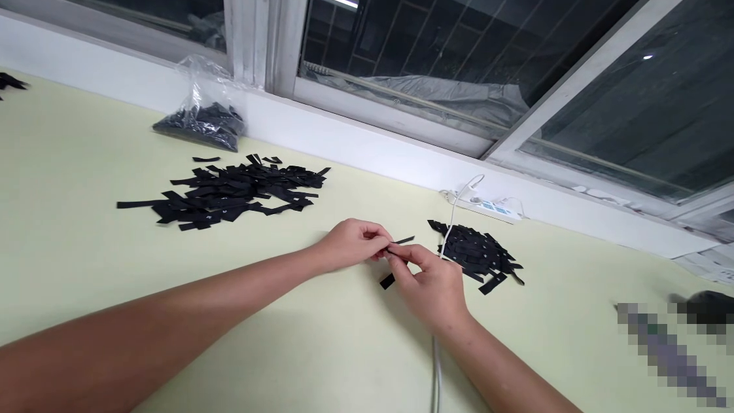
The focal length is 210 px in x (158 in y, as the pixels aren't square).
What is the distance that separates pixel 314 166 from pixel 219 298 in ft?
1.410

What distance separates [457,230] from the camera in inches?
18.31

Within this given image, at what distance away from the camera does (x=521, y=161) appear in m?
0.648

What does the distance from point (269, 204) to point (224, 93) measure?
0.412 metres

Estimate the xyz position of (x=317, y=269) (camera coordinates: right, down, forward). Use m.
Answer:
(-0.057, 0.095, 0.244)

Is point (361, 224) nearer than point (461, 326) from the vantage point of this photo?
No

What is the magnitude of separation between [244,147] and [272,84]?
26.1 centimetres

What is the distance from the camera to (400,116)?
2.075 feet

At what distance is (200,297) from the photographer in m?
0.177

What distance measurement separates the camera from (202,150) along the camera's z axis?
463 millimetres

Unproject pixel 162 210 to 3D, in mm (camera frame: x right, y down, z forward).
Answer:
(-295, 7, 301)

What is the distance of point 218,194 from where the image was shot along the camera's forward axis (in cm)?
34.3

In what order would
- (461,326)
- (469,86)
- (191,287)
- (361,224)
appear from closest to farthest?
(191,287)
(461,326)
(361,224)
(469,86)

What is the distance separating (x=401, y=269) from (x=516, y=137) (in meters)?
0.619

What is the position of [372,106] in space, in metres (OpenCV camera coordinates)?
(0.017, -0.400, 0.617)

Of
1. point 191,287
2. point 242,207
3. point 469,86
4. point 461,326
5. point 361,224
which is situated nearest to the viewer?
point 191,287

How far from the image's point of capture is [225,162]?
44.8 centimetres

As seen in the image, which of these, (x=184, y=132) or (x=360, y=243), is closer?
(x=360, y=243)

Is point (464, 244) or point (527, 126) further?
point (527, 126)

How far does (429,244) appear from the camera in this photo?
422 millimetres

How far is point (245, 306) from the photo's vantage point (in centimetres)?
19.5

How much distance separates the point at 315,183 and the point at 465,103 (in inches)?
27.35

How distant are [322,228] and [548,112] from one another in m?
0.667
